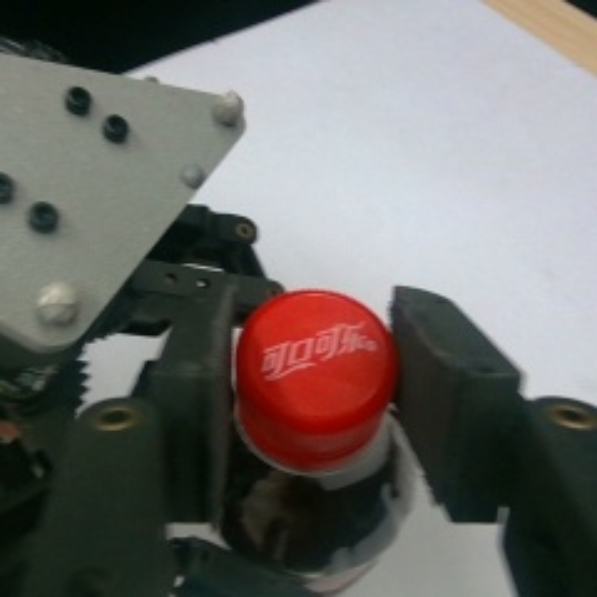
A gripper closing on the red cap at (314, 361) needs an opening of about 2.7 centimetres.
